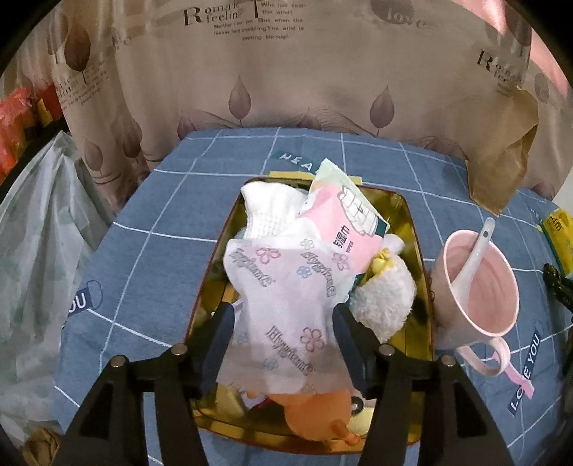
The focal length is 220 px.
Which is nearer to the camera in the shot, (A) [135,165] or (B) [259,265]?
(B) [259,265]

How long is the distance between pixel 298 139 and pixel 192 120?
254 mm

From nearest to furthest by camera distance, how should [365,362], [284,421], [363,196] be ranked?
[365,362]
[284,421]
[363,196]

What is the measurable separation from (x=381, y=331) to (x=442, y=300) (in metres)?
0.05

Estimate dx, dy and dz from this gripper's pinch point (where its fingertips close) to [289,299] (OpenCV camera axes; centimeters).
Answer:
(0.4, -0.8, -1.9)

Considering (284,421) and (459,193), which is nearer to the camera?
(284,421)

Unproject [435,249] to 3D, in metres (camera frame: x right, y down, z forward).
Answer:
(0.185, 0.003, 0.220)

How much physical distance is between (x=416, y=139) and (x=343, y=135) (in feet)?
0.56

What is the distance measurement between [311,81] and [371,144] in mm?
163

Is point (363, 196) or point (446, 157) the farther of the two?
point (446, 157)

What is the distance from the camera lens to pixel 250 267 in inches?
4.57

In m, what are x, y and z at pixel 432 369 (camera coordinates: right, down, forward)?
(0.058, 0.047, 0.060)

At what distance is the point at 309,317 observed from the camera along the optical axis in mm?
113

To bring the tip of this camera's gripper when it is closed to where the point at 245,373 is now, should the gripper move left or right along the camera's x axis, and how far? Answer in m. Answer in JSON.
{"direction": "left", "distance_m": 0.019}

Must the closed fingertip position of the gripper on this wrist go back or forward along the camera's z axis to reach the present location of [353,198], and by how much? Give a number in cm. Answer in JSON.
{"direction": "forward", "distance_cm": 4.4}

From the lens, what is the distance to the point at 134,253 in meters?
0.23

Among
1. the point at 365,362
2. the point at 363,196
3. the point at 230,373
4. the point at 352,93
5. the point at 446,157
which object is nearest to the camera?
the point at 365,362

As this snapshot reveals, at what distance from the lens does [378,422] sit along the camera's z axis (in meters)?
0.04

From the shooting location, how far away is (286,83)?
0.32m

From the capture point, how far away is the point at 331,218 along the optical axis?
154mm

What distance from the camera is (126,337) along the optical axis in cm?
17.3

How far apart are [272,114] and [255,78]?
0.09 metres

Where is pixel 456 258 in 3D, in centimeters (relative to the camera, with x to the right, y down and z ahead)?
(15.6, 1.1, 15.3)

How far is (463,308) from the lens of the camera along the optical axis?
15.6cm

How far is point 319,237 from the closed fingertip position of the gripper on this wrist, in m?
0.05

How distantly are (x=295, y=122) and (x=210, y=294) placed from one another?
14.74 inches

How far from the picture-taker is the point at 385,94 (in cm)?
30.6
